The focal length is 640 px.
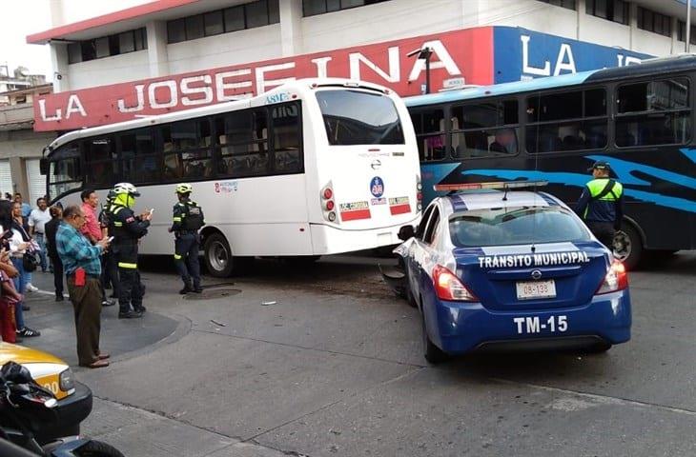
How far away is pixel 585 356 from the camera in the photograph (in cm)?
602

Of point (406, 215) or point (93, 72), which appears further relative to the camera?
point (93, 72)

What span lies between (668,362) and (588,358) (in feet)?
2.22

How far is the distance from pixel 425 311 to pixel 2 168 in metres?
33.5

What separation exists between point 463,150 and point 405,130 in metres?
1.50

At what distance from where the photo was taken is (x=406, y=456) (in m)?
4.20

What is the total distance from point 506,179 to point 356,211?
10.2 feet

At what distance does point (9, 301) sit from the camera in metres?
7.38

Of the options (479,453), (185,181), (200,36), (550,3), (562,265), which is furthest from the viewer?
(200,36)

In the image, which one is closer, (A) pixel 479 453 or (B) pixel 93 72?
(A) pixel 479 453

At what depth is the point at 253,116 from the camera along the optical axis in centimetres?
1093

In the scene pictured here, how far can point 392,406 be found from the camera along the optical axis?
5.11 m

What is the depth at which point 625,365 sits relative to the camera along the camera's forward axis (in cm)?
573

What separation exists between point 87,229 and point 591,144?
8.19 metres

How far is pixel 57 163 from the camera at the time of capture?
1517 centimetres

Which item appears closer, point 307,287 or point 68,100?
point 307,287

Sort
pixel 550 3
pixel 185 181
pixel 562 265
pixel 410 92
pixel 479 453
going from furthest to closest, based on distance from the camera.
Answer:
pixel 550 3
pixel 410 92
pixel 185 181
pixel 562 265
pixel 479 453

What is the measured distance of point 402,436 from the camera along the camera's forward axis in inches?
178

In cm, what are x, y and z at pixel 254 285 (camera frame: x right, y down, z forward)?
(-165, 100, 1121)

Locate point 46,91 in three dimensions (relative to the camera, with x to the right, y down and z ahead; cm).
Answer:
(-2488, -1128, 5262)

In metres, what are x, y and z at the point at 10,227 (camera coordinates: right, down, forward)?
(-4.59, -0.02, 8.66)

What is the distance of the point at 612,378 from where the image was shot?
5422 mm

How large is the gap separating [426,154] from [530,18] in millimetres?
12011
